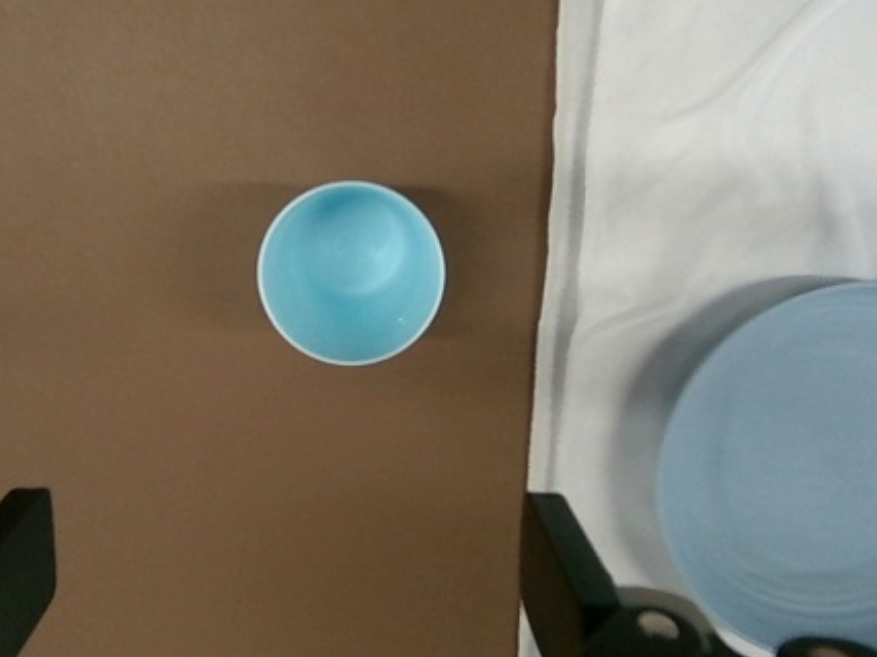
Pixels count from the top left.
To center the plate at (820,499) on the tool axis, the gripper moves 25.7 centimetres right and 9.3 centimetres down.
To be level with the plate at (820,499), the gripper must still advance 23.3 centimetres.
